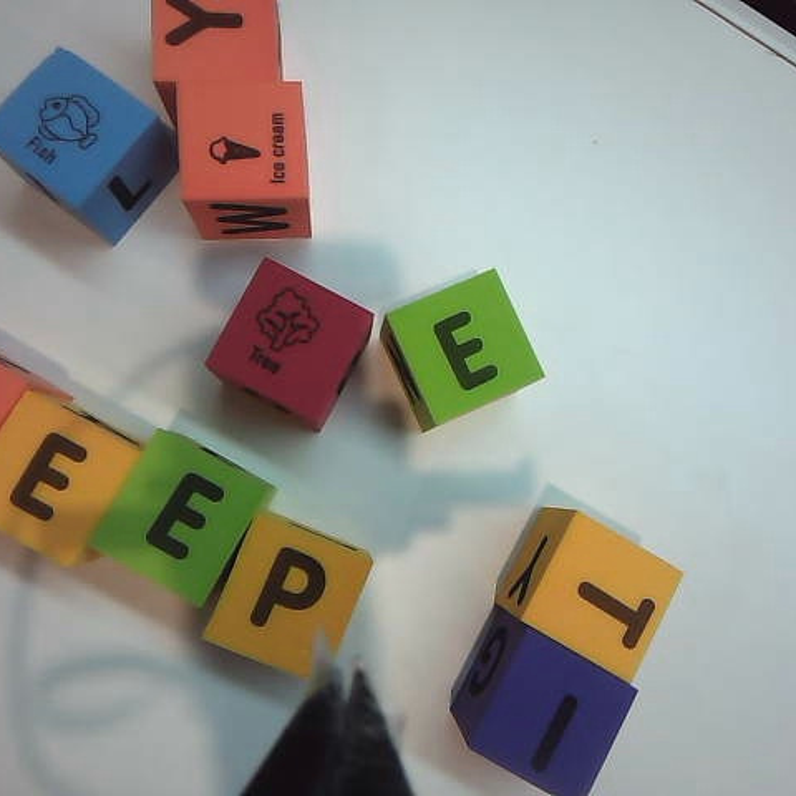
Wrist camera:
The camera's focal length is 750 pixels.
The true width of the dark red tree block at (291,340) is 0.052 m.
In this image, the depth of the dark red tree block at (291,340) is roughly 0.301 m.
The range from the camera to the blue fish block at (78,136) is 0.301 m.
